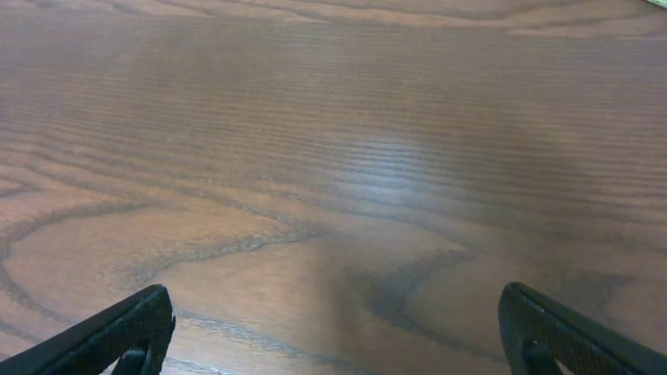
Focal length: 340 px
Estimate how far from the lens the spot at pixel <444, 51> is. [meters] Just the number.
0.250

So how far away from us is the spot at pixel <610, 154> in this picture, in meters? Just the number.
0.201

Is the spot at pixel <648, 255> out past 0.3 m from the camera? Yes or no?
No

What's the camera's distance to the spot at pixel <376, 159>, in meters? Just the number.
0.211

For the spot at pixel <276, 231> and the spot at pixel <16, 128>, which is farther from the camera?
spot at pixel <16, 128>

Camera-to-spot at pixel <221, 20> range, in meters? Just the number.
0.288

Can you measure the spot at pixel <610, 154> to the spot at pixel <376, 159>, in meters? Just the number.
0.139

